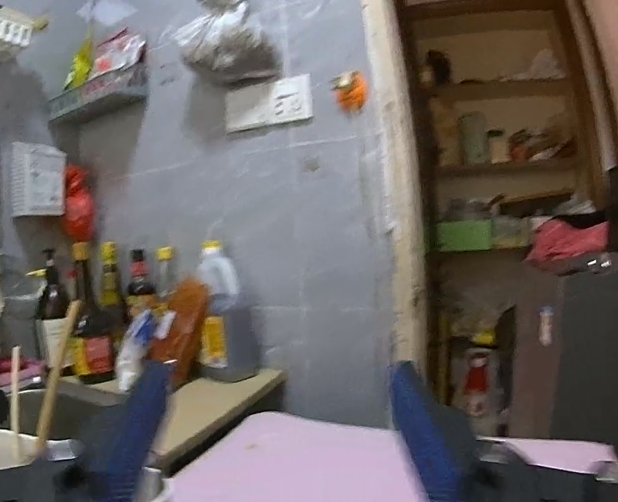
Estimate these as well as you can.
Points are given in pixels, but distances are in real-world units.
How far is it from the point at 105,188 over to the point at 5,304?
0.370 metres
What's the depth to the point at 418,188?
0.741 metres
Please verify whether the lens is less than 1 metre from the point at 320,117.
Yes
